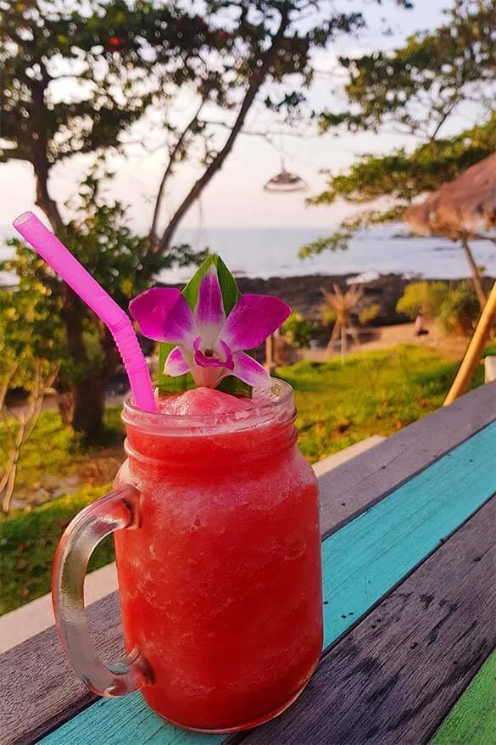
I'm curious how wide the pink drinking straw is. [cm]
0.9
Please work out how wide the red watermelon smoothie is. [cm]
8.0
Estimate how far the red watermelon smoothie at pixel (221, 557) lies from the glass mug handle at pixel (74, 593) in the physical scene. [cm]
5.9
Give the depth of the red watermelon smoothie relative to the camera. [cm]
40.0
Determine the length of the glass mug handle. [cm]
7.5
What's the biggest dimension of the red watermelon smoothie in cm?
13.6
